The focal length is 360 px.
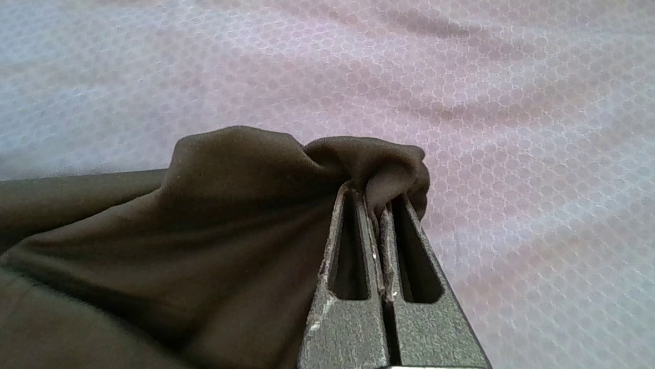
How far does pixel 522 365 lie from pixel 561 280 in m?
0.049

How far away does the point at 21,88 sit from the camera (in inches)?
8.94

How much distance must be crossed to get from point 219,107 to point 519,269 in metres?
0.192

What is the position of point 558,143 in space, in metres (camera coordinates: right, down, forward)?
(0.138, -0.025, 0.208)

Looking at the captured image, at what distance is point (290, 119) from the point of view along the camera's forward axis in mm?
212

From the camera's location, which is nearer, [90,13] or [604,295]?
[604,295]

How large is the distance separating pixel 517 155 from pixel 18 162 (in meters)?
0.292

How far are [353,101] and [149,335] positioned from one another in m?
0.165

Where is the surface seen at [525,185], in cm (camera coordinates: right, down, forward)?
(11.5, 0.1, 20.3)

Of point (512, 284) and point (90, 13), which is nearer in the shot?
point (512, 284)

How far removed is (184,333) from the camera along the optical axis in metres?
0.179

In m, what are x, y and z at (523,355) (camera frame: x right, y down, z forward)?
(0.094, 0.082, 0.164)

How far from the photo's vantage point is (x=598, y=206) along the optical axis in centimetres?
19.7

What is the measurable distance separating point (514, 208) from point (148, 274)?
0.195 metres

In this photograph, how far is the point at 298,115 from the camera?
21.2cm

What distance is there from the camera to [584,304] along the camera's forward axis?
0.175 meters

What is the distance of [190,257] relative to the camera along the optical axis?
17.6 centimetres

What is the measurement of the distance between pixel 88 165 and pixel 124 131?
2.8cm

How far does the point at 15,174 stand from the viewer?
21.1 cm

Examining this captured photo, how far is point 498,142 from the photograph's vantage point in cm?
20.6
